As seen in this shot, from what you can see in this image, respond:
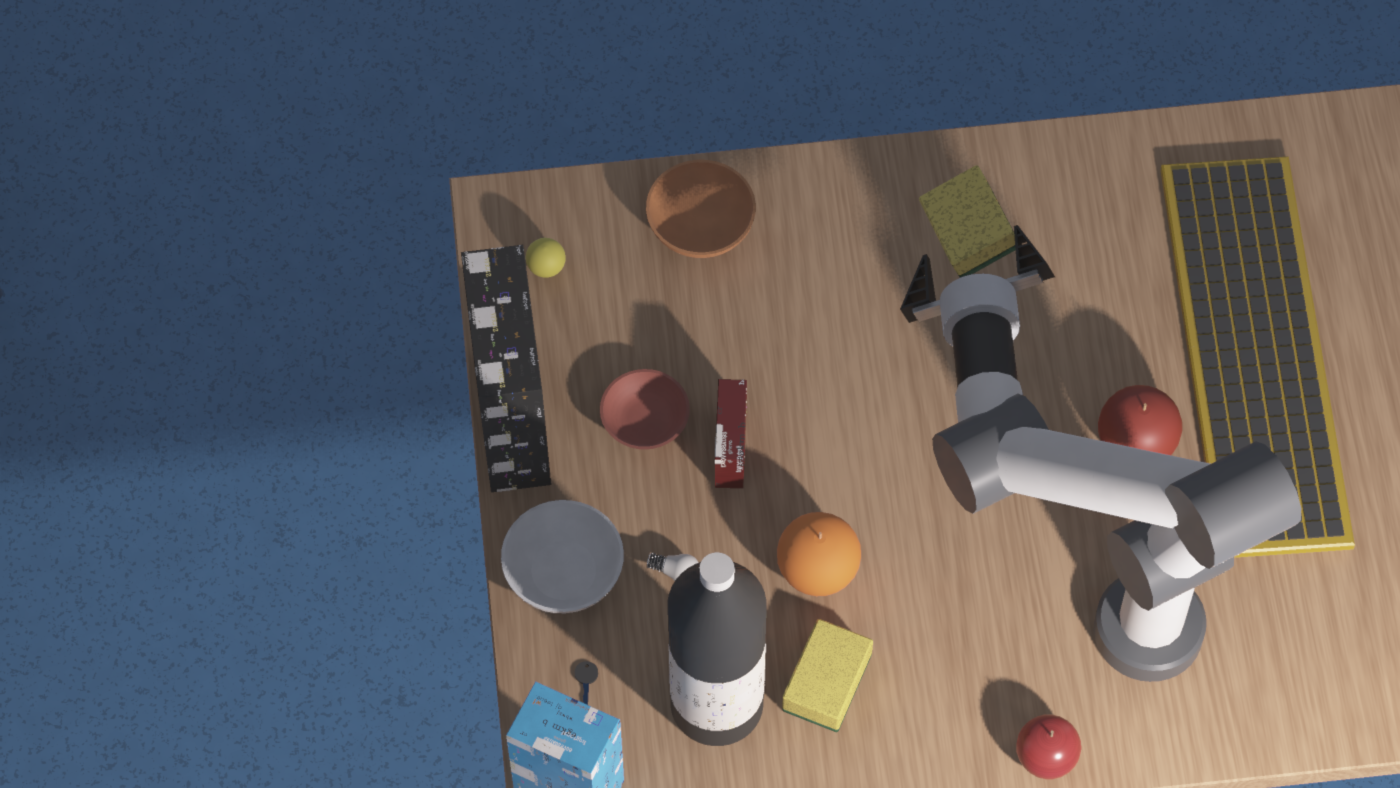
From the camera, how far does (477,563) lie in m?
4.409

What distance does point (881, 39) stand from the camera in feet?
15.584

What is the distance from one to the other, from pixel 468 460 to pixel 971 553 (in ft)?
3.835

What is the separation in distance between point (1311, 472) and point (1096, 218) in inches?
13.79

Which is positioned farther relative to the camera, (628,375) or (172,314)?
(172,314)

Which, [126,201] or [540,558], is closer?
[540,558]

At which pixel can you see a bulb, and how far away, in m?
(670, 563), 3.413 m

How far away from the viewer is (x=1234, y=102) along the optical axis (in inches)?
144.54

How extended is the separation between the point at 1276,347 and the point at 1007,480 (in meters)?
0.476

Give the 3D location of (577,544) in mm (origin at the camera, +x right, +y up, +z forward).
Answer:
(-118, -145, 3445)

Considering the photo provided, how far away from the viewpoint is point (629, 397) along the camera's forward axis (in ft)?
11.531

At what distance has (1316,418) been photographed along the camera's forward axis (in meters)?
3.489

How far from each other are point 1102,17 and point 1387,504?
1.440 m

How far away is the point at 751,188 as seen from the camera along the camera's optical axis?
359.0 cm

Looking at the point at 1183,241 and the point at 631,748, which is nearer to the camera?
the point at 631,748

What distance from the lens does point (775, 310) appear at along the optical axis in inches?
140.33

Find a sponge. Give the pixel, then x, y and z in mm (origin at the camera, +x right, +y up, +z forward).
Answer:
(827, 675), at (119, -264, 3349)

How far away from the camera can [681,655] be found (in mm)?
3194

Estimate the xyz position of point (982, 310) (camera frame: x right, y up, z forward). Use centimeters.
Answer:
(26.0, 7.7, 328.6)
